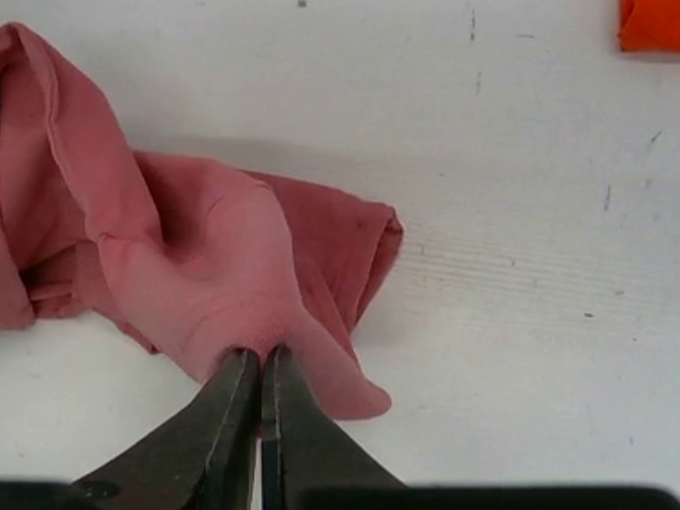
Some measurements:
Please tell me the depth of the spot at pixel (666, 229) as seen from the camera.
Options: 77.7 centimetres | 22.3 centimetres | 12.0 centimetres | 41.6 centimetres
41.6 centimetres
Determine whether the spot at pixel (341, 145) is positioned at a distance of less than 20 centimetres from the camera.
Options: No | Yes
No
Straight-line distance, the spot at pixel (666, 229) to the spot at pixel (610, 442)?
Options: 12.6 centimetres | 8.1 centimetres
12.6 centimetres
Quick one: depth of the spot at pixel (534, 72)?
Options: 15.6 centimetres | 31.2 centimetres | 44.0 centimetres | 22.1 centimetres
44.0 centimetres
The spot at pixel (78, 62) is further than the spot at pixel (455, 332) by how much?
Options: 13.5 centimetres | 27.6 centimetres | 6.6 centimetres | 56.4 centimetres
6.6 centimetres
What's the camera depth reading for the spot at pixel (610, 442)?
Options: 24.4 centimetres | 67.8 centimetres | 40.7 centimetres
40.7 centimetres
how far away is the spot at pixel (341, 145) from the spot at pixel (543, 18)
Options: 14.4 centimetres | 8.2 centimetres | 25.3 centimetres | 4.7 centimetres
14.4 centimetres
